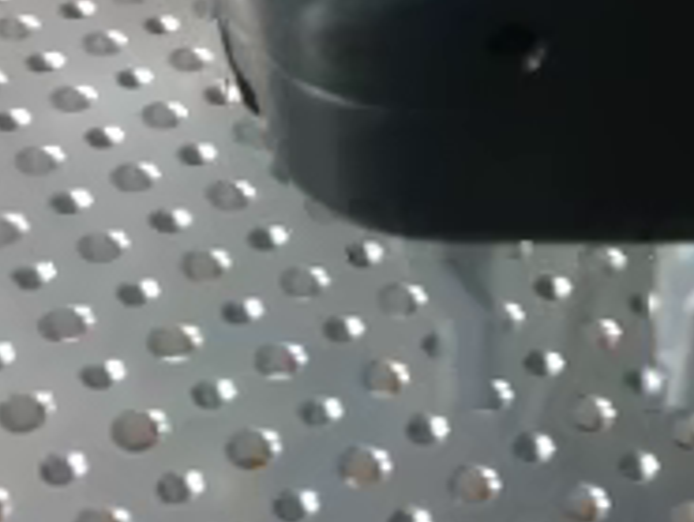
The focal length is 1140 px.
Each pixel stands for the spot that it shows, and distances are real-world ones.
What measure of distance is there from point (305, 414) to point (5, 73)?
112 mm

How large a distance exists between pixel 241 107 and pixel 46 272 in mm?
60

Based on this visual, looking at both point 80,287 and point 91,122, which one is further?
point 91,122

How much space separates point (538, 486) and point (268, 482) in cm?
4.8

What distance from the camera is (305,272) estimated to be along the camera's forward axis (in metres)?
0.236

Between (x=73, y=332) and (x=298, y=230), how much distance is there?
0.161 feet

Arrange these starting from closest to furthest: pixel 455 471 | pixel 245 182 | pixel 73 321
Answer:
pixel 455 471 < pixel 73 321 < pixel 245 182

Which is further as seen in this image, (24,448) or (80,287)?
(80,287)

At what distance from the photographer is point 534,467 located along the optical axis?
0.206m

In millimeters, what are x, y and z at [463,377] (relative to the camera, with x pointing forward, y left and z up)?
(218, -22, -22)

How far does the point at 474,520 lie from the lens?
0.198 meters

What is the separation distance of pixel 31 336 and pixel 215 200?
49mm

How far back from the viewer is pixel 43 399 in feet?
0.699

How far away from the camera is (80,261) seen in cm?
23.5

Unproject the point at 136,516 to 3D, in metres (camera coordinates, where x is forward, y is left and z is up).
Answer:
(0.198, 0.035, -0.043)

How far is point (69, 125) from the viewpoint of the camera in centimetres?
25.9

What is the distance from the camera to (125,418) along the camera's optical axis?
0.692 feet

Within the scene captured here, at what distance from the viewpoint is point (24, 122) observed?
26.2 cm

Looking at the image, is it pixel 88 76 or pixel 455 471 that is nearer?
pixel 455 471

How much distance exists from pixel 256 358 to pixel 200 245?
30mm

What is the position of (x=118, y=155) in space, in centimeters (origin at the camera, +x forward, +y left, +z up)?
(25.4, 4.8, 2.2)

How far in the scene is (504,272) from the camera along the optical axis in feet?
0.776

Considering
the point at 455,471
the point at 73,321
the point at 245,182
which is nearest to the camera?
the point at 455,471
